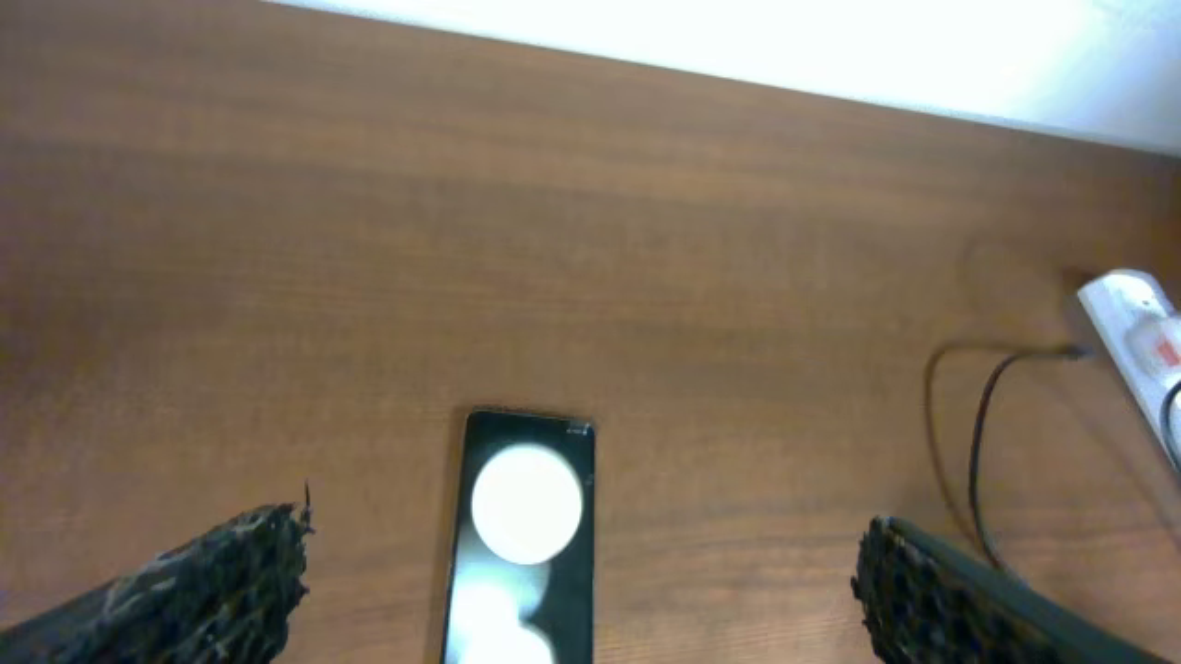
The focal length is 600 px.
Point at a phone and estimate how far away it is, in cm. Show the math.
Location: (523, 543)
Edges: (454, 536), (592, 541)
Apparent size = √((592 - 454)² + (541 - 536)²) = 138 px
Real size ≈ 6.9 cm
Depth = focal length · real size / apparent size = 600 · 6.9 / 138 = 30.0 cm
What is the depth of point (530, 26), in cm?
46.9
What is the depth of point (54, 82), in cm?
34.8
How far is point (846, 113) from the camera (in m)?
0.562
